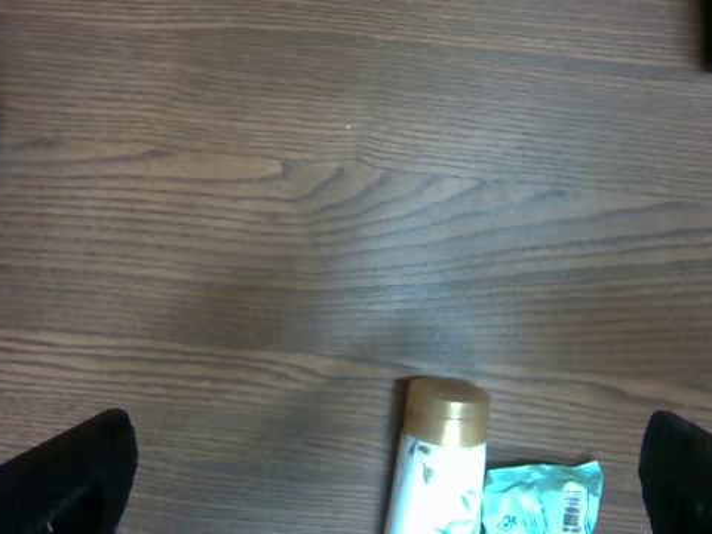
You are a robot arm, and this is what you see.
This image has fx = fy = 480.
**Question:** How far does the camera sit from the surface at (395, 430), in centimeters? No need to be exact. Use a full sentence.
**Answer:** The camera sees the surface at (395, 430) at a depth of 30 centimeters.

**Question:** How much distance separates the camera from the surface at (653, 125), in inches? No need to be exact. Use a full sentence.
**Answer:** The surface at (653, 125) is at a depth of 12 inches.

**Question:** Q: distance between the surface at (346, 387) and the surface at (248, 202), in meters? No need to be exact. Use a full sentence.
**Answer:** The straight-line distance between the surface at (346, 387) and the surface at (248, 202) is 0.13 meters.

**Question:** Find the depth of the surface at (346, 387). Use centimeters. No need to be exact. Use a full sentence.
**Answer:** From the viewpoint of this photo, the surface at (346, 387) is 30 centimeters away.

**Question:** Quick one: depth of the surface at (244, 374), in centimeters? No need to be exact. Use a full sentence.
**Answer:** The surface at (244, 374) appears at a camera distance of 31 centimeters.

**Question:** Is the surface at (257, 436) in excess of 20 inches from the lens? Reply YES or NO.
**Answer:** NO

